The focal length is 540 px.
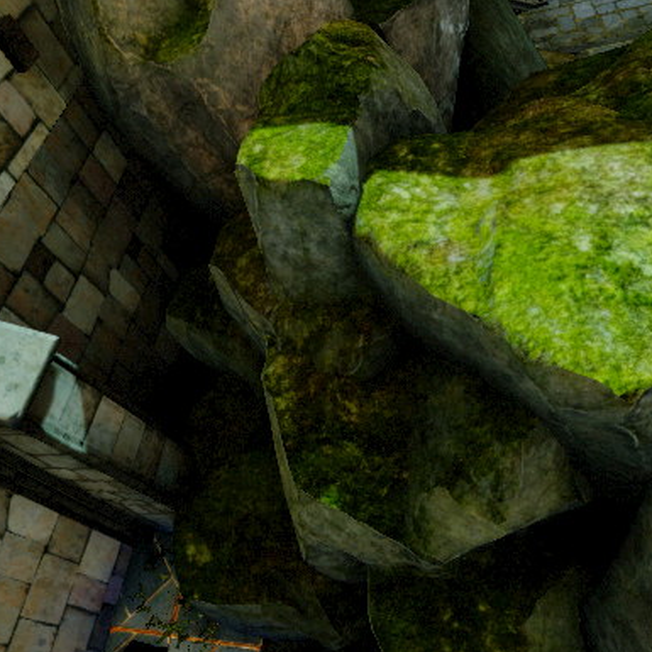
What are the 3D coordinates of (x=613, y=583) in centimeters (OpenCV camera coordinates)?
(187, 165, 384)

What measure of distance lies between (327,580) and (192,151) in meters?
4.54

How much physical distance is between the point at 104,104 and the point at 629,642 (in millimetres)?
6808

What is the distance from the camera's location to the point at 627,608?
371 cm

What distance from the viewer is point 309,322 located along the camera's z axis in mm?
4627

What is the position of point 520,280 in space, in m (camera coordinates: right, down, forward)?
(1.12, -0.28, 3.19)

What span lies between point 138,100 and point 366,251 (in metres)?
3.05

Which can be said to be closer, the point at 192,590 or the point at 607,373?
the point at 607,373

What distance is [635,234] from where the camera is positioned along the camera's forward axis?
3.25 metres

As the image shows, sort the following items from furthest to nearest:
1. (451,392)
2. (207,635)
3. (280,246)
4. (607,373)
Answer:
1. (207,635)
2. (280,246)
3. (451,392)
4. (607,373)

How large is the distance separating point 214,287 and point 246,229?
1338 mm

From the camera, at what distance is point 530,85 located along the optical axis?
6.80 m

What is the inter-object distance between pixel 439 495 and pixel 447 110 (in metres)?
5.80

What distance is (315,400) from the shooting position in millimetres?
4620

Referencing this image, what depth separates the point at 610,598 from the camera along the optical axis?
386 cm

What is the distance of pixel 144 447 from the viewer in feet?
19.3

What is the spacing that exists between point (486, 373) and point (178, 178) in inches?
164

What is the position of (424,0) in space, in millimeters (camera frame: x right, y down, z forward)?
(1183, -3951, 6216)

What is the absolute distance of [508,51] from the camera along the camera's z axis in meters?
8.48

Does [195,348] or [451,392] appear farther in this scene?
[195,348]

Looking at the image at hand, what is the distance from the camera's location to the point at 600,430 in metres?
3.16

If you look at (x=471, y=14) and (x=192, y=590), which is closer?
(x=192, y=590)

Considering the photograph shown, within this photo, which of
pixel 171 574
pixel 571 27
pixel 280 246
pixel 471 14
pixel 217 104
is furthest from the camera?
pixel 571 27
